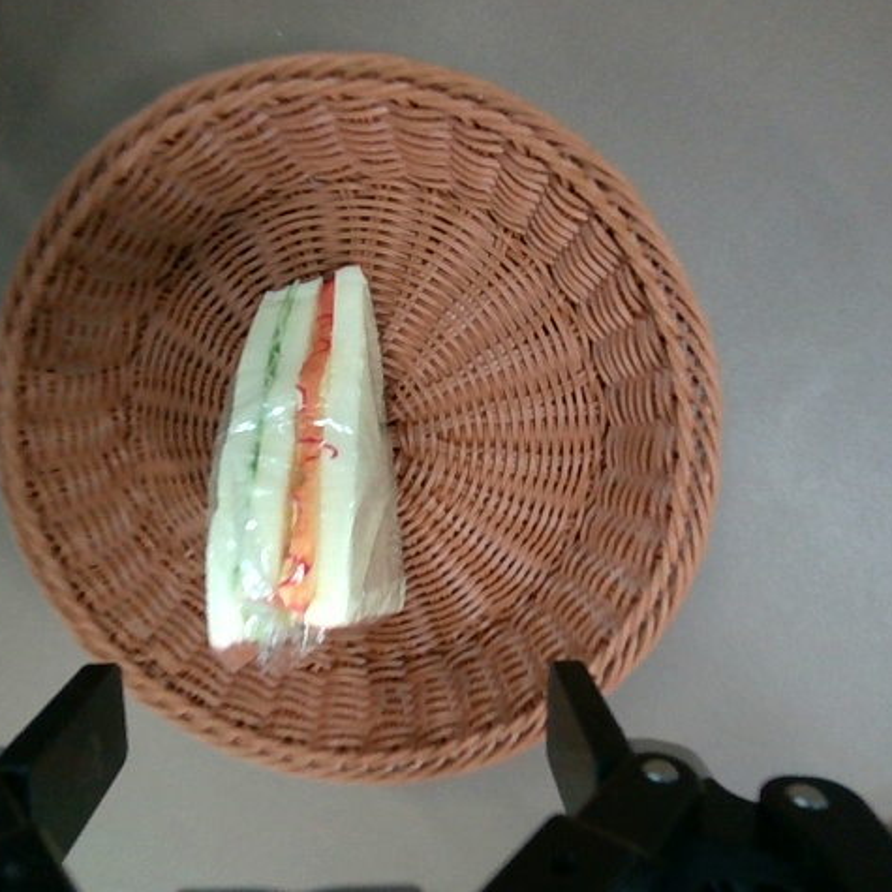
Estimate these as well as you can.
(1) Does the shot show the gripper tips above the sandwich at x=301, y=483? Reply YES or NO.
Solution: NO.
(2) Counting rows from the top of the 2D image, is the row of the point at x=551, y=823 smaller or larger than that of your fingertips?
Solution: Larger.
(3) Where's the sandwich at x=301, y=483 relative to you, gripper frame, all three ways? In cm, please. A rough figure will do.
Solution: left 3 / up 3 / forward 9
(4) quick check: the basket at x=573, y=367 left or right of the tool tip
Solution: right
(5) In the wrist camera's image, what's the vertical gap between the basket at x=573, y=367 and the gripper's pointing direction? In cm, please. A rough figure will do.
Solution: up 6
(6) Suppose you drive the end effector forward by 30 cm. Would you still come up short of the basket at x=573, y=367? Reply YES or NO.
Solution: NO.
